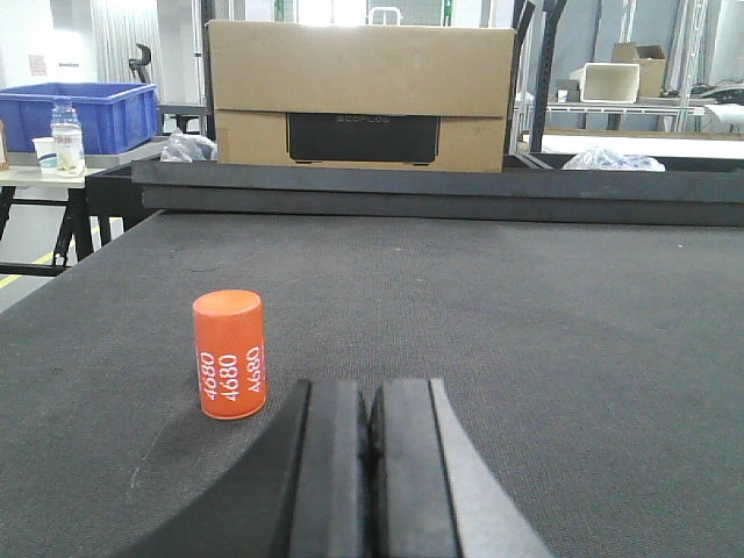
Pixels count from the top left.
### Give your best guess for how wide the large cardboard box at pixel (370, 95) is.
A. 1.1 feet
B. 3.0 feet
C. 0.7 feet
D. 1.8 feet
C

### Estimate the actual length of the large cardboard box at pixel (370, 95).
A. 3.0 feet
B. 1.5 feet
B

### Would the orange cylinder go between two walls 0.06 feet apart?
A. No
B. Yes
A

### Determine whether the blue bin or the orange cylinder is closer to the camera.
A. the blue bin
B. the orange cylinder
B

